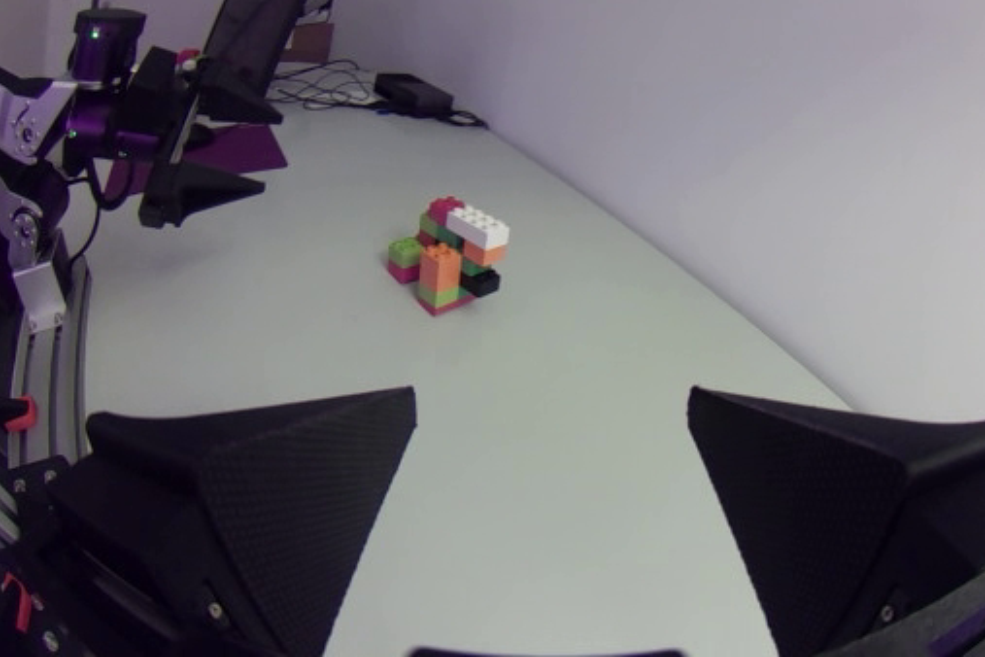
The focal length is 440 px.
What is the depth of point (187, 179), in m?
0.228
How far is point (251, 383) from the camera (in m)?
0.318
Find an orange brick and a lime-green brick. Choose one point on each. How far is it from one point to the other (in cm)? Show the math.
Orange brick: at (443, 259), depth: about 44.5 cm
Lime-green brick: at (405, 249), depth: about 48.2 cm
Gap in the image plane: about 5.8 cm
Depth gap = 48.2 - 44.5 = 3.7 cm
Total distance = sqrt(gap in the image plane^2 + depth gap^2) = sqrt(5.8^2 + 3.7^2) = 6.9 cm
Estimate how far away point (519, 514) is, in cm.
32.0
